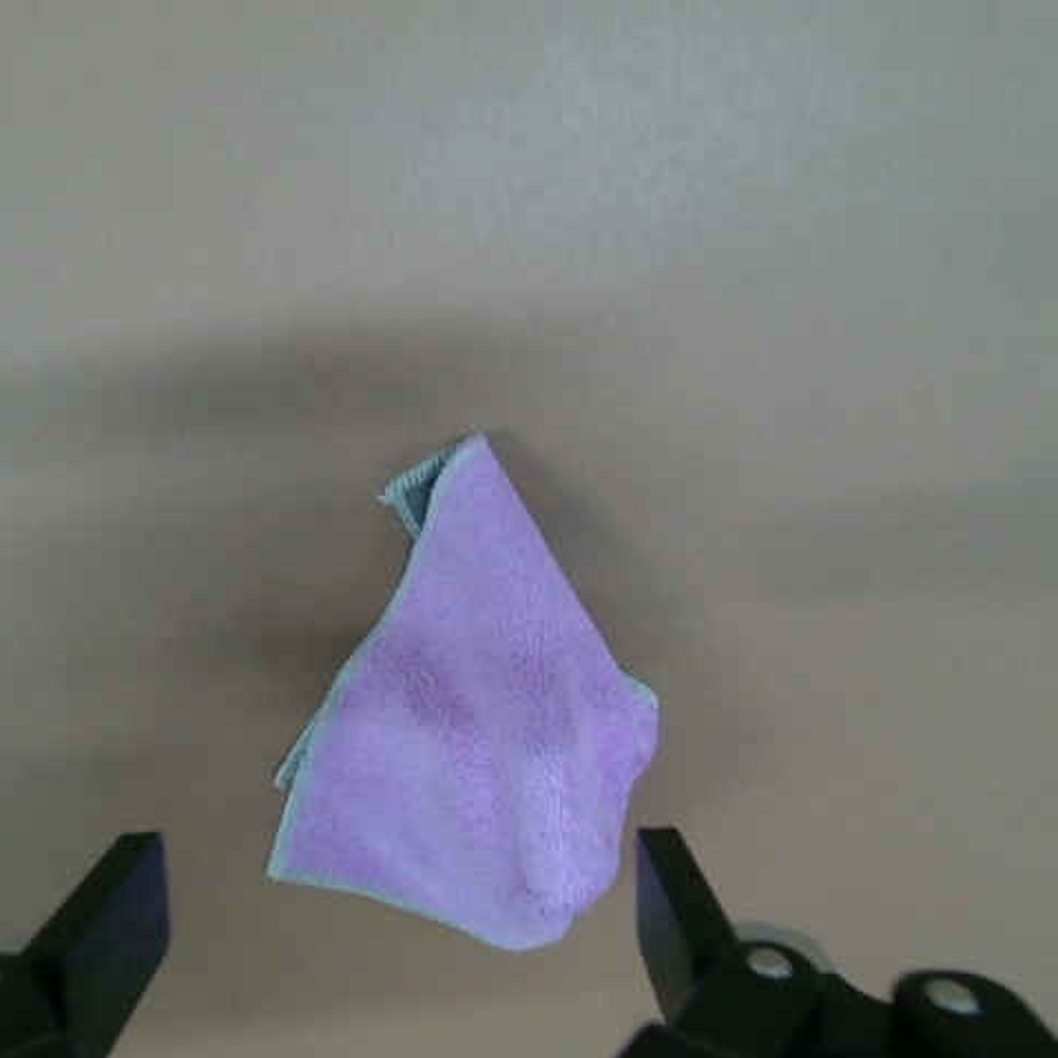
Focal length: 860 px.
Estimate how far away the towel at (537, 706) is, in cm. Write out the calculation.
True size ≈ 11.0 cm
Edge pixels: (356, 650), (654, 743)
Apparent size = √((654 − 356)² + (743 − 650)²) = 312 px
Depth = focal length × true size / apparent size = 860 × 11.0 / 312 = 30.3 cm
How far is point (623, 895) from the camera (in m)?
0.340
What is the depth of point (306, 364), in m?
0.276
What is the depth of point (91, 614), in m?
0.307
